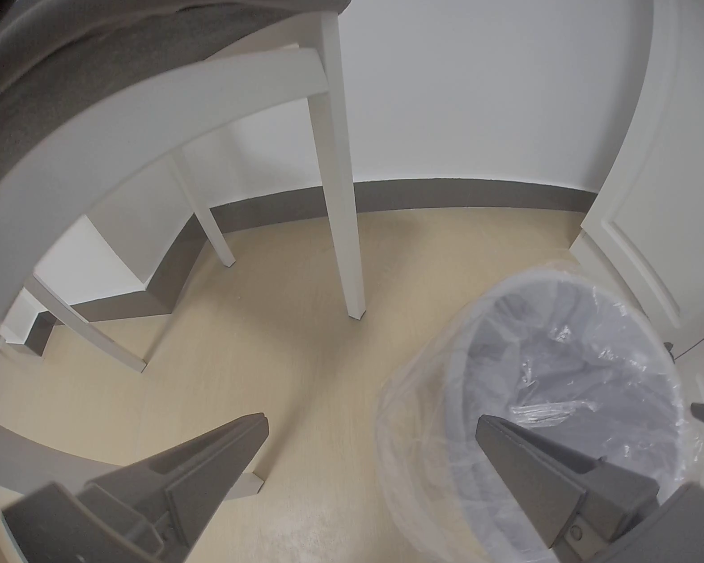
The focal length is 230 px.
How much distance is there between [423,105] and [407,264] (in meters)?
0.37

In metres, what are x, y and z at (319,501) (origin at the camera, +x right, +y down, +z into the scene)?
(-0.052, 0.299, 0.234)

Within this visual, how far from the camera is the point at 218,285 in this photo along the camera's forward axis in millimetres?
529

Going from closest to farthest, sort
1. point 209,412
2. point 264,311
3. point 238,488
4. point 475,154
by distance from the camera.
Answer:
point 238,488, point 209,412, point 264,311, point 475,154

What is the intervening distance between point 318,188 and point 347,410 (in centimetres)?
53.0

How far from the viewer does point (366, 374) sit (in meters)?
0.36

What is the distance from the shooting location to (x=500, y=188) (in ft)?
1.95

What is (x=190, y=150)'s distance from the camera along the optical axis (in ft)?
1.58

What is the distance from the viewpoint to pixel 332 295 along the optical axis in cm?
47.2

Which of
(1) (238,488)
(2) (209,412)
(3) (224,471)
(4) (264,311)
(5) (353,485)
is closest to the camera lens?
(3) (224,471)

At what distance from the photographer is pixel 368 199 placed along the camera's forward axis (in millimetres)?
628

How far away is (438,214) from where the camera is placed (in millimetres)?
629

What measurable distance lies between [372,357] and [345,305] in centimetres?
12.3

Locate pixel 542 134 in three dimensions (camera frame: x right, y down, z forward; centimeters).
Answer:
(50.7, -42.1, 45.5)

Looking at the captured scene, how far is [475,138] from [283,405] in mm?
725

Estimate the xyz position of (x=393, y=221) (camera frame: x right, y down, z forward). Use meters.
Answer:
(0.111, -0.167, 0.620)

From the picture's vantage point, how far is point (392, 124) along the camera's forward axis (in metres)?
0.48

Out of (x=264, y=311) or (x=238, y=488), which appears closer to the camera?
(x=238, y=488)

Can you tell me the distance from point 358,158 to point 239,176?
308mm

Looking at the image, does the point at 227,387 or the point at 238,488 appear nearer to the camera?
the point at 238,488

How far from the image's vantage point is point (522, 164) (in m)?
0.53

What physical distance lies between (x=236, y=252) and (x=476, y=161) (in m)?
0.69

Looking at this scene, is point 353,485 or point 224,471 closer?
point 224,471
